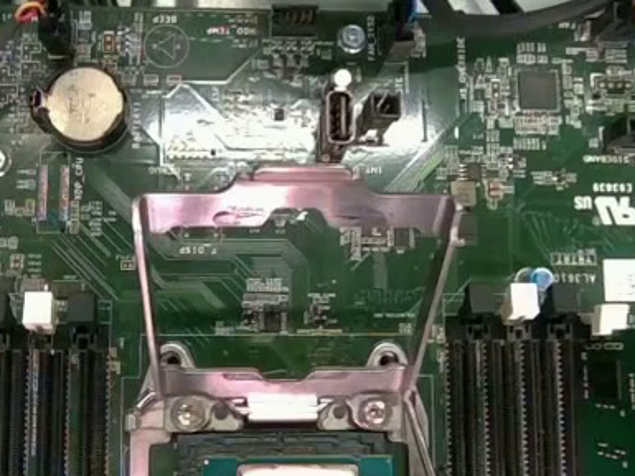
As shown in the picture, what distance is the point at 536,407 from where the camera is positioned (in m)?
0.170

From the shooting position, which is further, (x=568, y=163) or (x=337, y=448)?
(x=568, y=163)

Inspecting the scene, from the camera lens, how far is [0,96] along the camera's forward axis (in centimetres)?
16.9

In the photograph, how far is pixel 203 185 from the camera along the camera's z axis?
6.82 inches

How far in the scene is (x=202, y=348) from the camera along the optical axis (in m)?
0.165

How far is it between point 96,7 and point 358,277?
0.336 ft

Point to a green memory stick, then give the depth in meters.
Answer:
(609, 473), 0.157 meters

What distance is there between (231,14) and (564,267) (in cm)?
11.4

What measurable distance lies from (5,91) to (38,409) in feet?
0.276

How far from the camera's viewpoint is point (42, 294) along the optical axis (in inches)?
5.70

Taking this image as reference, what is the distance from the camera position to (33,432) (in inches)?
6.04

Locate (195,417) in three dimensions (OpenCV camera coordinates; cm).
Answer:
(-3.0, 4.4, 15.5)

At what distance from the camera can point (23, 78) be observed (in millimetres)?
171

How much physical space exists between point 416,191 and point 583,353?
2.33 inches

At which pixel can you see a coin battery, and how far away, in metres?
(84, 102), 0.166 metres

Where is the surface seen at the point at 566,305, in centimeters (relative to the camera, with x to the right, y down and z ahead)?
(5.9, 1.6, 16.0)

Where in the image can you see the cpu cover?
(296, 205)

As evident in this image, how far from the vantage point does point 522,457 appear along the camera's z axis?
168 mm
